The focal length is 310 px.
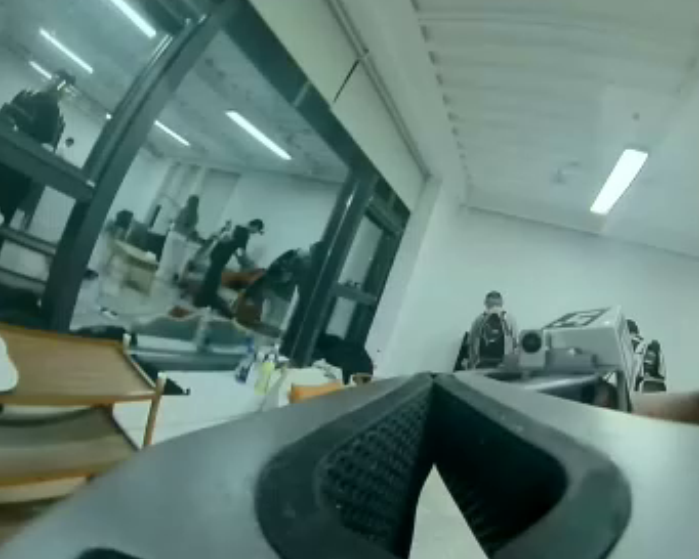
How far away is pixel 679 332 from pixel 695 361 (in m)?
0.413

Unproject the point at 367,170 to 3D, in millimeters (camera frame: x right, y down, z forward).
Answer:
(135, -907, 2493)

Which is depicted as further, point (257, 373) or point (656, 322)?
point (656, 322)

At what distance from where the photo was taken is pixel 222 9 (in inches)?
40.82

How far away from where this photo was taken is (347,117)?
6.271ft

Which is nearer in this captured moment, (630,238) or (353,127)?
(353,127)

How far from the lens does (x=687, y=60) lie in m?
0.825

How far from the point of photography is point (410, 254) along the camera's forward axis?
3.194m

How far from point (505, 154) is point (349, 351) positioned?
245.8cm

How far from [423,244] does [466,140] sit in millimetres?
1199

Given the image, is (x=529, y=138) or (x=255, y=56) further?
(x=529, y=138)

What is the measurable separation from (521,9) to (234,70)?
5.707 ft

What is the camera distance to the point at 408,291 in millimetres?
3150

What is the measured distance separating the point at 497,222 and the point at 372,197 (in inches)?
78.69

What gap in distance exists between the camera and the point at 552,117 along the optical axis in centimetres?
192.1

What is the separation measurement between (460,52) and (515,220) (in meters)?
2.420

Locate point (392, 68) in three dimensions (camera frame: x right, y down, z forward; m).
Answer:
(0.248, -1.486, 1.862)

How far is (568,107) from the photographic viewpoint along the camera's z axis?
1732 mm

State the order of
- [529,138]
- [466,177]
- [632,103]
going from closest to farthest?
1. [632,103]
2. [529,138]
3. [466,177]

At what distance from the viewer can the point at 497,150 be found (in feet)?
8.907

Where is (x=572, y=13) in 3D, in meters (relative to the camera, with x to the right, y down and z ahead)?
(1.206, -1.508, 1.046)

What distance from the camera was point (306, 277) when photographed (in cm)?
255.5

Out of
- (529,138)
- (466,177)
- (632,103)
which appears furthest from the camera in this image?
(466,177)
